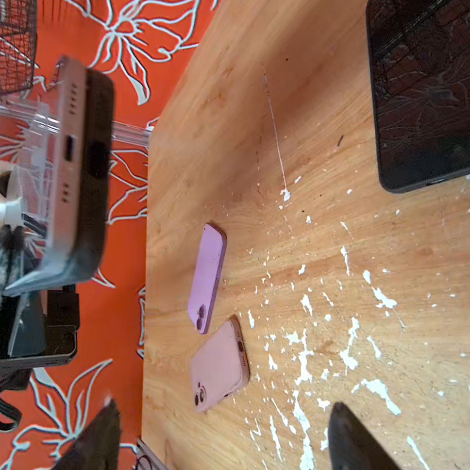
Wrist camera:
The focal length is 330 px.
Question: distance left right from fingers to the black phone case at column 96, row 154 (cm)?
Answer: 4.2 cm left

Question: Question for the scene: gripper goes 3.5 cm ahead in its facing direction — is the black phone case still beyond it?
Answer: yep

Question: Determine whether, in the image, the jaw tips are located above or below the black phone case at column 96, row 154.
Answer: below

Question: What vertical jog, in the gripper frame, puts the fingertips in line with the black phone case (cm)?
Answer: 6.0 cm up

